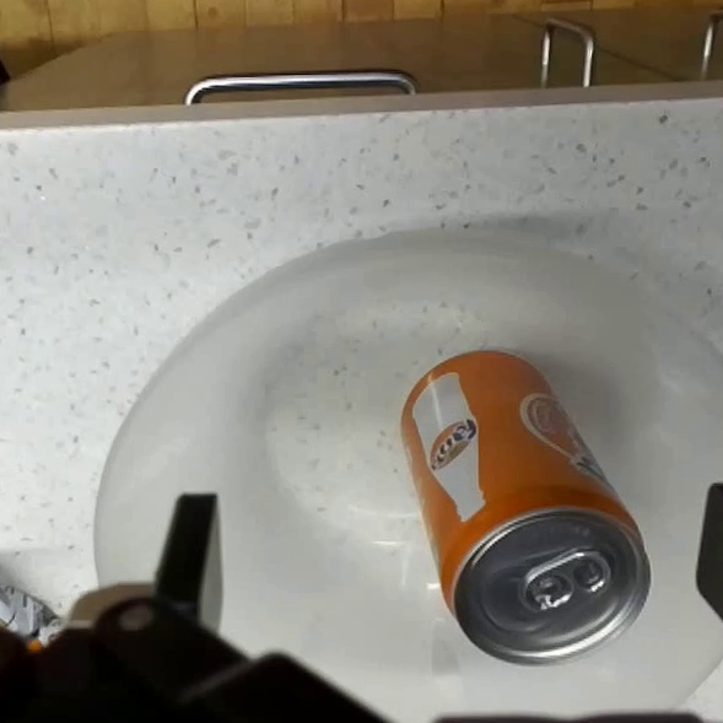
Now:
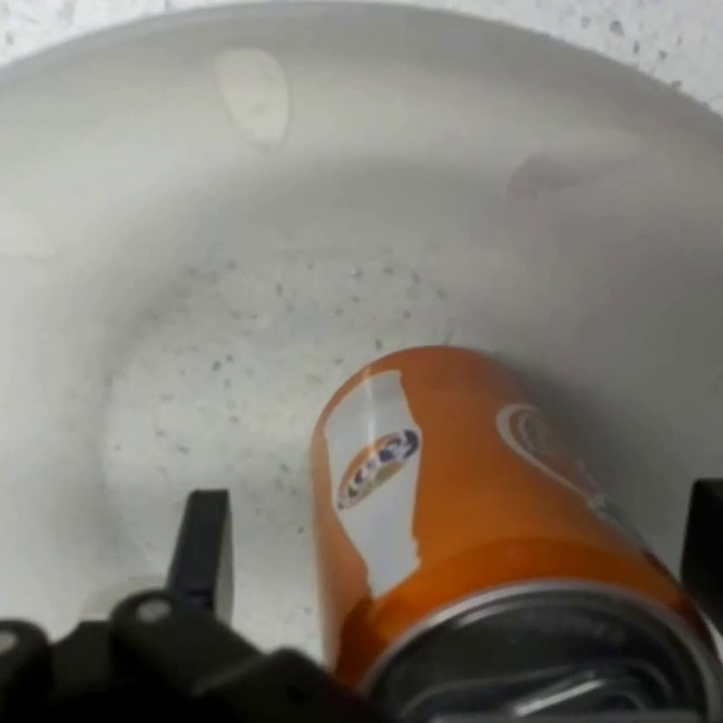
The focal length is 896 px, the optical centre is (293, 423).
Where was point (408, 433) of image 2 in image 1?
[469, 422]
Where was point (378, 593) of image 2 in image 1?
[463, 520]
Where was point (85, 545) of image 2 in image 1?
[256, 492]
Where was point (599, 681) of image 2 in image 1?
[579, 553]
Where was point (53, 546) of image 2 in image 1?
[237, 495]
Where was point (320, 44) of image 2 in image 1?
[417, 248]
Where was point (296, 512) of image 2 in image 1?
[391, 459]
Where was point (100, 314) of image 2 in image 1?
[262, 350]
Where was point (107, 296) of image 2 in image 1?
[266, 339]
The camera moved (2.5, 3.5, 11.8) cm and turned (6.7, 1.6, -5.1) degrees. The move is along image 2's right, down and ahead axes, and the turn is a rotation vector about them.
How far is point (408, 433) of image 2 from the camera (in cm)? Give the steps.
Same point in image 1: (469, 422)
Lens distortion: small
Without the rotation = (469, 422) rotated by (-6.7, -1.6, 5.1) degrees = (439, 541)
Shift in y = 541 - 433 = 108 px
Pixels from centre = 541 - 423 = 118 px
Depth = (focal length * move down - pixels from centre * move ahead) / shift = (896 * 3.5 - 118 * 11.8) / 108 = (3136 - 1392.4) / 108 = 1743.6 / 108 = 16.1 cm
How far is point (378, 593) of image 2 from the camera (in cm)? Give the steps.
Same point in image 1: (463, 520)
Lens distortion: small
Without the rotation = (463, 520) rotated by (-6.7, -1.6, 5.1) degrees = (426, 641)
Shift in x = 426 - 378 = 48 px
Pixels from centre = 426 - 293 = 133 px
Depth = (focal length * move right - pixels from centre * move ahead) / shift = (896 * 2.5 - 133 * 11.8) / 48 = (2240 - 1569.4) / 48 = 670.6 / 48 = 14.0 cm
